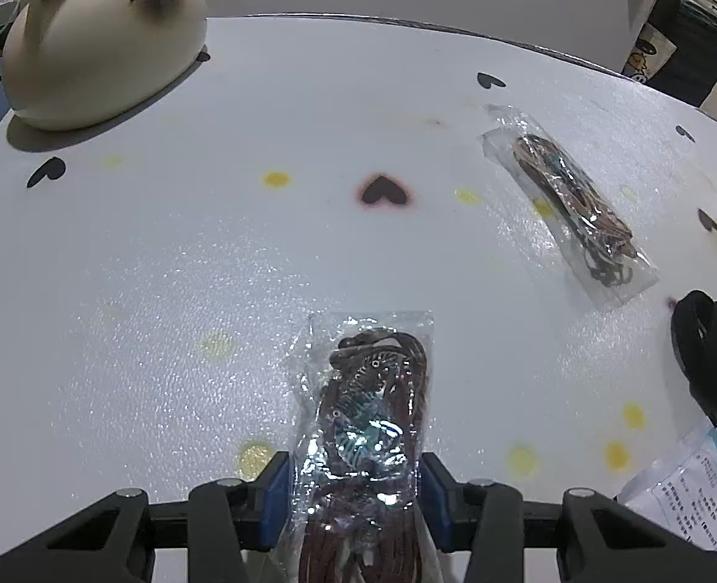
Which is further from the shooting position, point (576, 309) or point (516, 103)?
point (516, 103)

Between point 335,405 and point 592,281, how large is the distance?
0.573ft

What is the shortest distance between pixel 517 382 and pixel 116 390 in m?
0.179

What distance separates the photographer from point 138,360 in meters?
0.182

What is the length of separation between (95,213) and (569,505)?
261mm

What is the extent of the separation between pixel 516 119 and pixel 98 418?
0.348 m

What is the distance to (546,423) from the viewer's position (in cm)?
18.8

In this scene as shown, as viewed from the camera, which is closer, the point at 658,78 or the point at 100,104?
the point at 100,104

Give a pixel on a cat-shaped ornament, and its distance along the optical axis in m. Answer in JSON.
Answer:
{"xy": [105, 55], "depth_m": 0.241}

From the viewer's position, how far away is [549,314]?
0.736 ft

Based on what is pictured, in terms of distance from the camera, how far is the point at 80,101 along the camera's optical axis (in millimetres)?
253

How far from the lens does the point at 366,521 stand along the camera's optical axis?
133 mm

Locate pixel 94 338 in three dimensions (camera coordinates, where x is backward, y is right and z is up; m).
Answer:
(-0.186, -0.121, -0.018)

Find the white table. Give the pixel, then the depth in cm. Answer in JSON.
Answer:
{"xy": [173, 289], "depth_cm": 20.5}

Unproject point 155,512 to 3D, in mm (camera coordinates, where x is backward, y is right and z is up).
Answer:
(-85, -45, -47)

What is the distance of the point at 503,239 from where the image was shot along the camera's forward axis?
251 millimetres

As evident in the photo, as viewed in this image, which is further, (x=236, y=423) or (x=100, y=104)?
(x=100, y=104)

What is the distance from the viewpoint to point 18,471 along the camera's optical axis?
144mm

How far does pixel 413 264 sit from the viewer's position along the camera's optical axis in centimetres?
23.1
